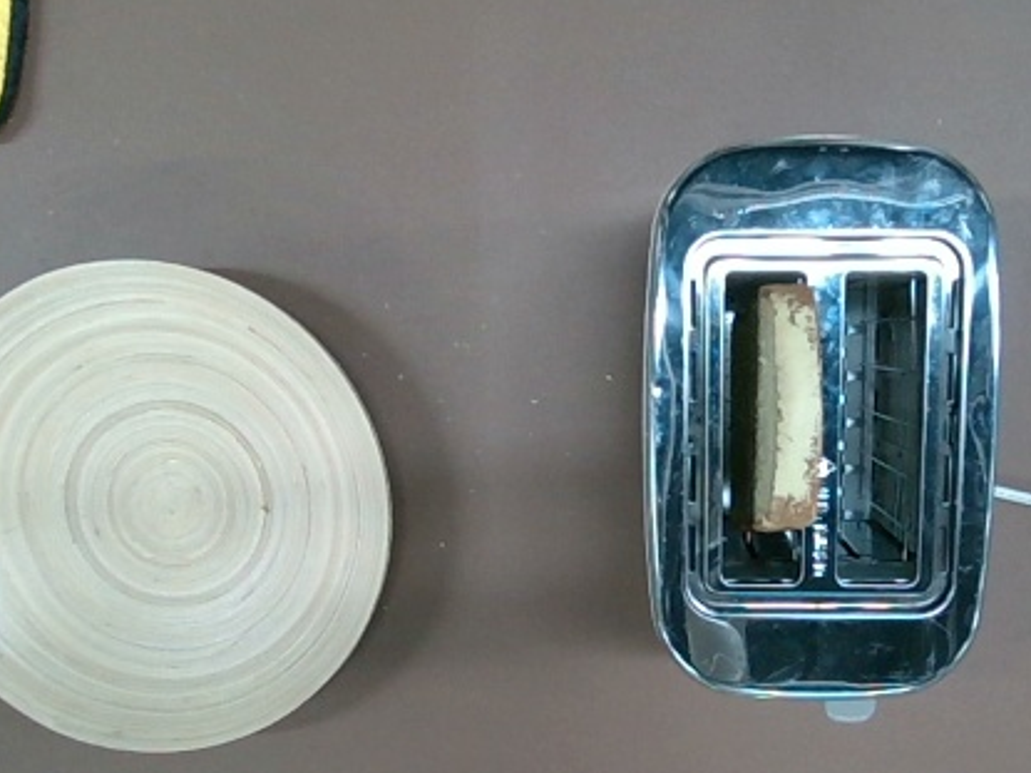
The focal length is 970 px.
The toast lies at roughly 416 mm from the camera.
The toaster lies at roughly 438 mm from the camera.
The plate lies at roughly 609 mm from the camera.
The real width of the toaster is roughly 156 mm.
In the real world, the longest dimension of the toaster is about 249 mm.
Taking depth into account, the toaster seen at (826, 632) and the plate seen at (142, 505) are 442 mm apart.
